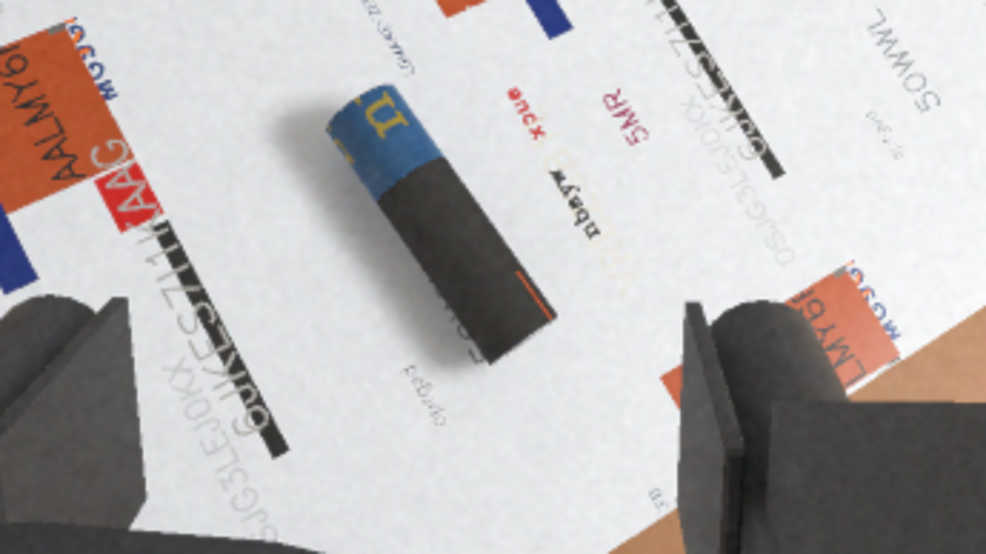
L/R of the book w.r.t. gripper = right
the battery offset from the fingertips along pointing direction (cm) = 8.0
